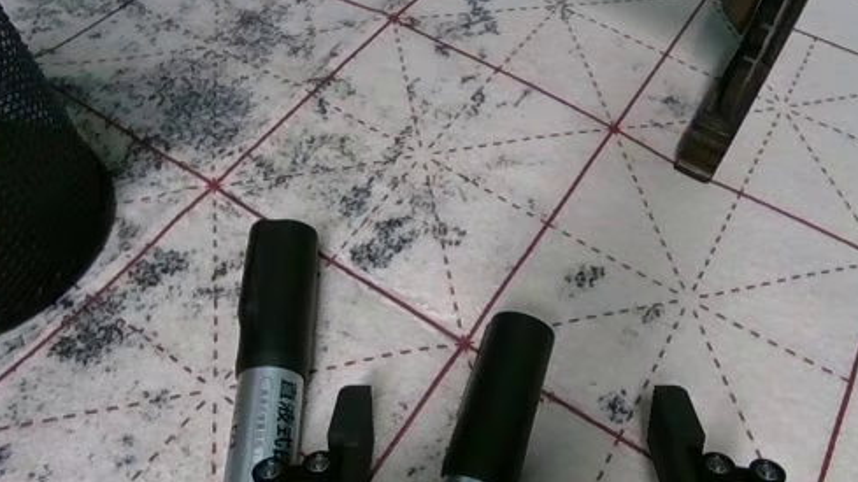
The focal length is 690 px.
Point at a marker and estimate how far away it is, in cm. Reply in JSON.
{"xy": [279, 272], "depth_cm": 19.0}
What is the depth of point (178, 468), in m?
0.174
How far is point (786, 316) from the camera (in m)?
0.207
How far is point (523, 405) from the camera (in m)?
0.173
